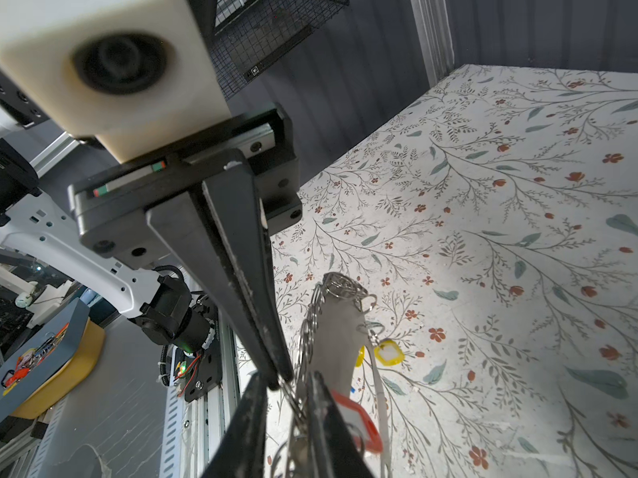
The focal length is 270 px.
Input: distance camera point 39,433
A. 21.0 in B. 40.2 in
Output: A
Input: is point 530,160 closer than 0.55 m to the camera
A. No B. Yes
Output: B
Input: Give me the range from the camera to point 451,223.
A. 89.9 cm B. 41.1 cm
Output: B
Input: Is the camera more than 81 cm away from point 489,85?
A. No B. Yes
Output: A
